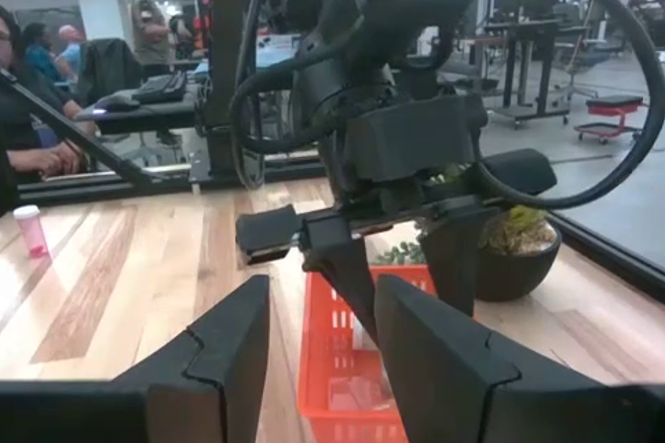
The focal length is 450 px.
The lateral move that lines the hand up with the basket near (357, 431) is 3.0 cm right.
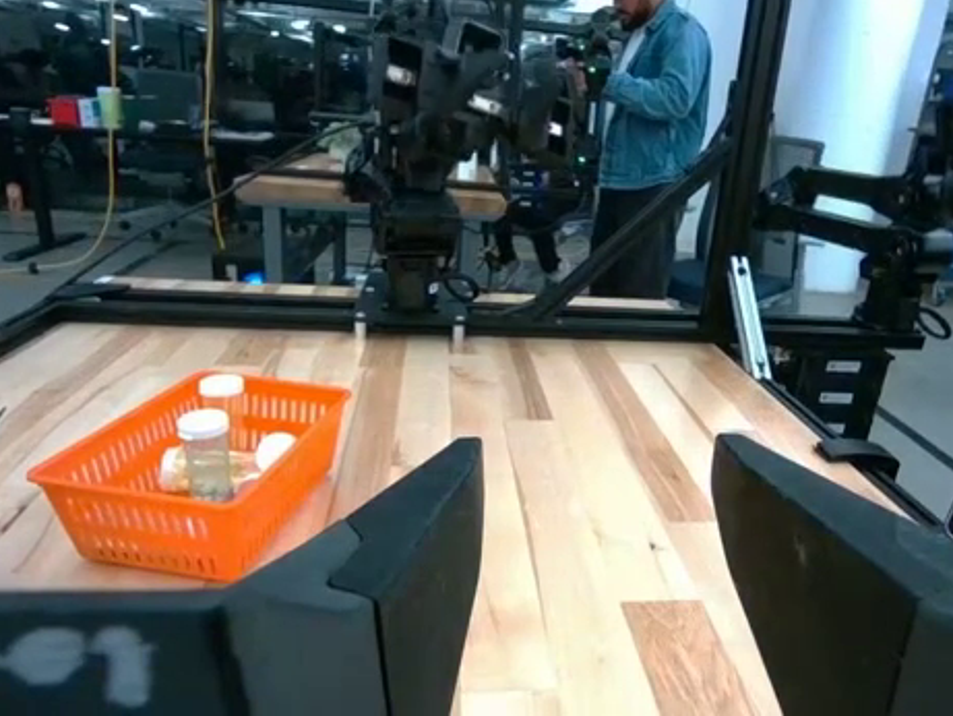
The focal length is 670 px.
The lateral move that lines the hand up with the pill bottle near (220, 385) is 21.4 cm left.
